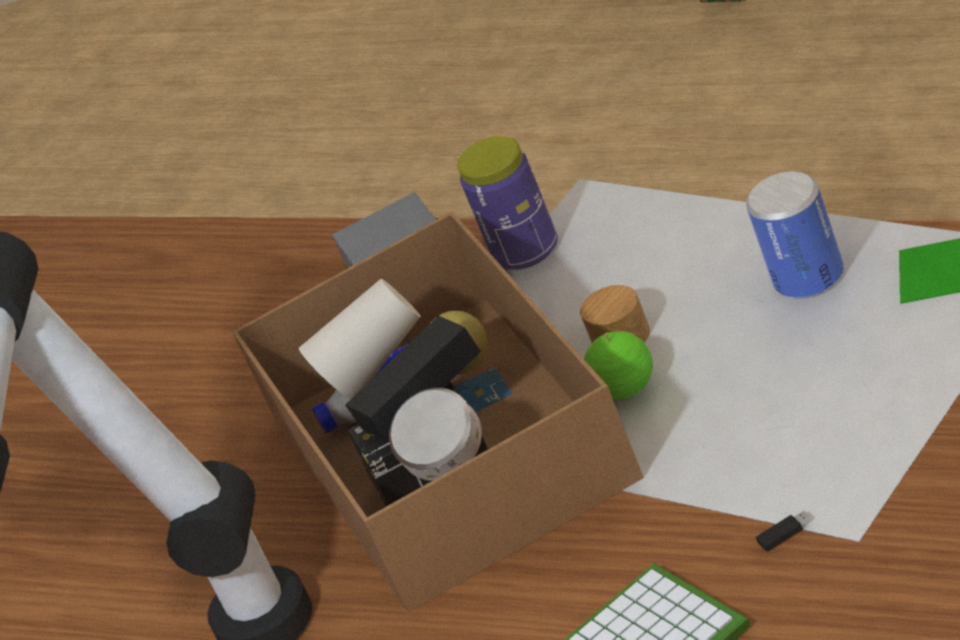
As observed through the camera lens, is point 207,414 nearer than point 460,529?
No

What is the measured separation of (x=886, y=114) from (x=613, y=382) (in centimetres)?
158.7

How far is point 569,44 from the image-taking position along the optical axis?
190.26 inches

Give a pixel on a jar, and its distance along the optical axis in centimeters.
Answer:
(507, 202), 313.1 centimeters

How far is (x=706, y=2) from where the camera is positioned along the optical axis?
4.796 metres

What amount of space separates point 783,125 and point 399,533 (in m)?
1.833

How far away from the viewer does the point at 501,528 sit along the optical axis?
282.6cm

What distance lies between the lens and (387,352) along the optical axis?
2.994m

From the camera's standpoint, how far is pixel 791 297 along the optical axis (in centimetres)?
299.7

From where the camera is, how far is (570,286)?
3139mm

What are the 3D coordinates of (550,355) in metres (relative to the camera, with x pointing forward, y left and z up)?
(2.972, -0.070, -0.035)

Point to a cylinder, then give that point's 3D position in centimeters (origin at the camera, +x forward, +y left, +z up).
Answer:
(614, 313), at (300.2, -13.5, 0.7)

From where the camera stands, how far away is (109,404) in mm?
2691

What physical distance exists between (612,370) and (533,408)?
11.1 cm

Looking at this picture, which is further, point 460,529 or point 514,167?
point 514,167

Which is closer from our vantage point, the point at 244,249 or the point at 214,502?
the point at 214,502

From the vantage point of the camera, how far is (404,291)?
3.118 m

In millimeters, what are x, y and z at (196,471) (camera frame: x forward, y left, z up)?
(2757, 261, -139)

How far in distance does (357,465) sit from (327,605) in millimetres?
194
